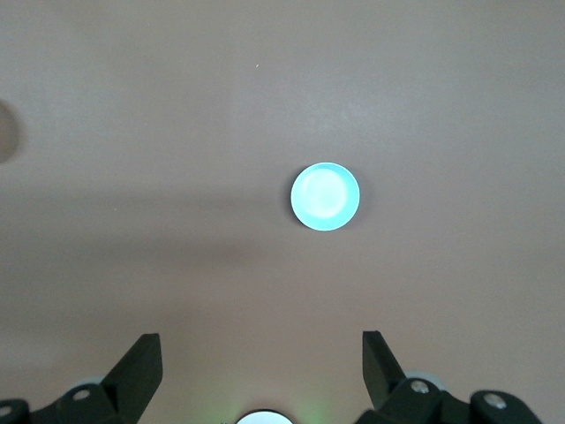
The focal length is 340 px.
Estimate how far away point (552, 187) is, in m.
0.638
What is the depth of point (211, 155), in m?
0.626
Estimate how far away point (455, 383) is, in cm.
72.4
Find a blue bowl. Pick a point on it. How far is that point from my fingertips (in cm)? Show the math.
Where the fingertips would meet: at (262, 337), depth: about 16.4 cm
Blue bowl: at (326, 197), depth: about 63.9 cm
Ahead = object depth - fingertip depth = 63.9 - 16.4 = 47.5 cm
Right of the fingertips: about 8.8 cm
Down from the fingertips: about -9.0 cm
Distance = sqrt(ahead^2 + right^2 + down^2) = sqrt(47.5^2 + 8.8^2 + (-9.0)^2) = 49.1 cm
